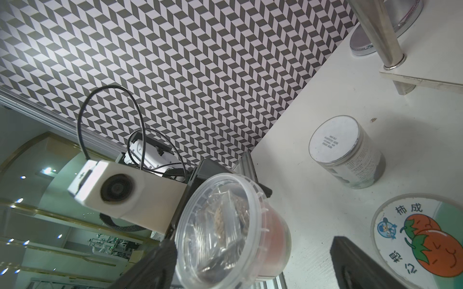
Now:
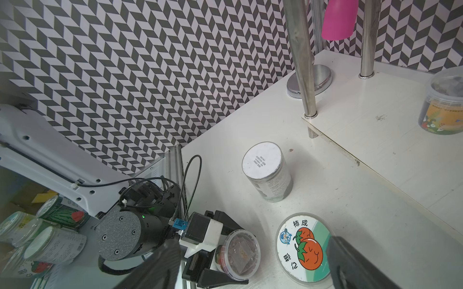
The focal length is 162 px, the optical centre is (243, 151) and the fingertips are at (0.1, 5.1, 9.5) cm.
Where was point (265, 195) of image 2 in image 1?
[346, 181]
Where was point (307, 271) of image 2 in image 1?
[438, 278]
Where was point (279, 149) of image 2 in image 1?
[353, 120]
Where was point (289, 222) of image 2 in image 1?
[388, 209]
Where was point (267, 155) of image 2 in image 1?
[338, 132]
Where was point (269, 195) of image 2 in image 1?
[353, 180]
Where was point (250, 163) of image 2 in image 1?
[318, 146]
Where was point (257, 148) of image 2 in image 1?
[324, 128]
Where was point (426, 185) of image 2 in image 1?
out of view
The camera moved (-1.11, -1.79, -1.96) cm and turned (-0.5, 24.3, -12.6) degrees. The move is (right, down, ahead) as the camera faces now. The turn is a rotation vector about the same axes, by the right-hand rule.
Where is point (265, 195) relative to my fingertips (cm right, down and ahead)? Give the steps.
In image 1: (346, 181)
Lens distortion: small
Without the rotation = (346, 181) rotated by (0.5, -24.3, 12.6) degrees = (259, 187)
Parallax in y = 187 - 195 = -8 px, too small to triangulate
Estimated depth ~ 33.5 cm
Right of the camera ~ 4.4 cm
Down from the camera ~ 8.5 cm
Offset = (right, down, depth) - fingertips = (4.4, 8.5, 33.5) - (0.1, 5.1, 9.5) = (4.3, 3.4, 24.0) cm
Between the fingers? no
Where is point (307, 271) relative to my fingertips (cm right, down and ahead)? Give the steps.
In image 1: (438, 278)
Lens distortion: small
Without the rotation = (438, 278) rotated by (0.5, -24.3, 12.6) degrees = (301, 265)
Parallax in x = 301 - 307 = -6 px, too small to triangulate
Estimated depth ~ 19.7 cm
Right of the camera ~ 7.7 cm
Down from the camera ~ 13.7 cm
Offset = (right, down, depth) - fingertips = (7.7, 13.7, 19.7) - (0.1, 5.1, 9.5) = (7.6, 8.6, 10.2) cm
Between the fingers? no
